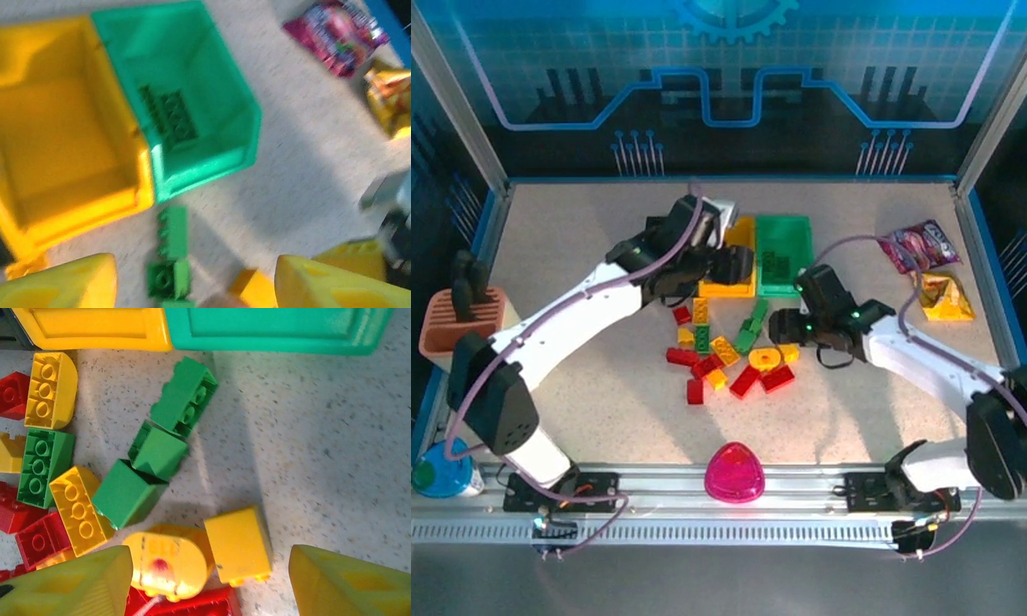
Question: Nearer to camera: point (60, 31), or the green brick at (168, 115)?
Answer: point (60, 31)

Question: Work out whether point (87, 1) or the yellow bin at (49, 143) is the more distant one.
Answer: point (87, 1)

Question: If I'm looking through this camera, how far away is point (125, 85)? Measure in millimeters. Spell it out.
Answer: two hundred sixty-two millimetres

